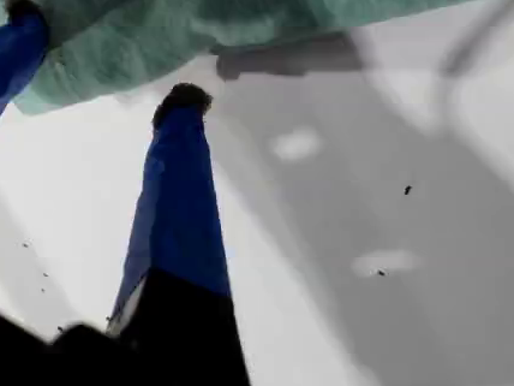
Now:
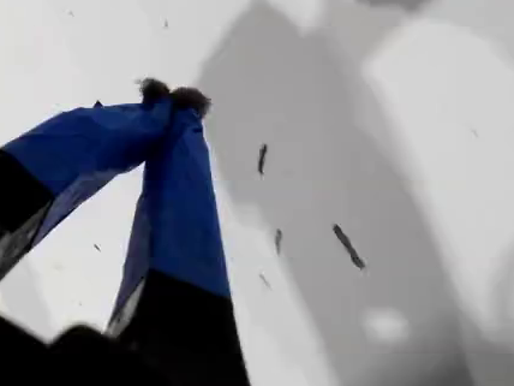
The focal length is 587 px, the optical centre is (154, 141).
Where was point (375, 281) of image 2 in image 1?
out of view
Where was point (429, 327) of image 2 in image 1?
out of view
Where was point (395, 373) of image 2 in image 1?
out of view
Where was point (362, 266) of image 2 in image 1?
out of view
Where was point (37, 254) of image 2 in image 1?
hidden
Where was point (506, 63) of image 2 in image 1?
out of view
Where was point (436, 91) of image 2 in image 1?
out of view
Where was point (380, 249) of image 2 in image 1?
out of view
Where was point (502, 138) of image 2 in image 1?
out of view
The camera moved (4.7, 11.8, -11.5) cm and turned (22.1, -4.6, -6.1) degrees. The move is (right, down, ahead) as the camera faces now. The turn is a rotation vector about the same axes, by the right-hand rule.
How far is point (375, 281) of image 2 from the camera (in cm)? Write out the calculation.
Same point in image 1: out of view, so can't triangulate
Estimated depth ≈ 22.8 cm
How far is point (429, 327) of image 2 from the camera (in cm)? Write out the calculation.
Same point in image 1: out of view, so can't triangulate
Estimated depth ≈ 22.1 cm
